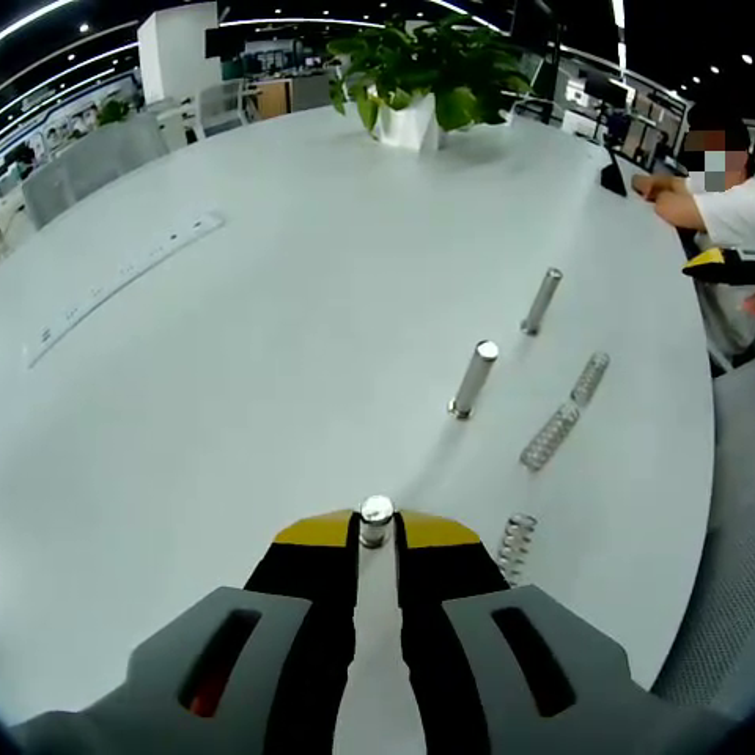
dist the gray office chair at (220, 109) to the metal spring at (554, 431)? Roughly 127.3 inches.
